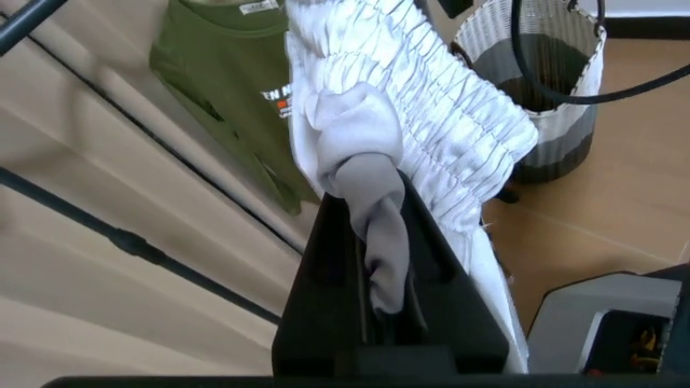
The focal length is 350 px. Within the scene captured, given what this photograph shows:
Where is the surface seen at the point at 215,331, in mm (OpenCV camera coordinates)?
(-374, 412, 1049)

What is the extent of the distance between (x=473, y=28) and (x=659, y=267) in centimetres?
85.8

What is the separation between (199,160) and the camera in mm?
787

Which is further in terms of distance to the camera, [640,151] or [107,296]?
[640,151]

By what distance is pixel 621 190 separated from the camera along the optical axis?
1000 mm

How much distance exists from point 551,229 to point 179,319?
108.6 centimetres

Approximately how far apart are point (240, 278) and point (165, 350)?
10.40 inches

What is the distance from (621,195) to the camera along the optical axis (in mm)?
993

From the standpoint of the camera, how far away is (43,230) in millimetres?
699

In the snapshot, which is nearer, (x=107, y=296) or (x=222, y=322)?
(x=107, y=296)

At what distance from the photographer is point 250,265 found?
1.075 meters

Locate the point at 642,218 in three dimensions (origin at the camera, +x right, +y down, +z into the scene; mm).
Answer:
(824, 67, 946)

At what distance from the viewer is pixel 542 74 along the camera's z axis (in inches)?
46.54

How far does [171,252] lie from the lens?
0.860m

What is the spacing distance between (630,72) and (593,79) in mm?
579

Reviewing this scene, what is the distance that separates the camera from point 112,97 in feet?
2.124

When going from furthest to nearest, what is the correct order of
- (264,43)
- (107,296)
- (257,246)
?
1. (257,246)
2. (107,296)
3. (264,43)

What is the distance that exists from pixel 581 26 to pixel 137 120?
1154 mm

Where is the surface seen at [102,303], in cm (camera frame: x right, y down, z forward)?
(-53.1, 24.6, 78.2)

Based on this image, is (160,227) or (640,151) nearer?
(160,227)

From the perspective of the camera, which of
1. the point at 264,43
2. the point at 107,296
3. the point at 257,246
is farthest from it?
the point at 257,246

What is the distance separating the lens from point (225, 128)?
0.807 meters

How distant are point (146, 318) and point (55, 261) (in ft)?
0.813
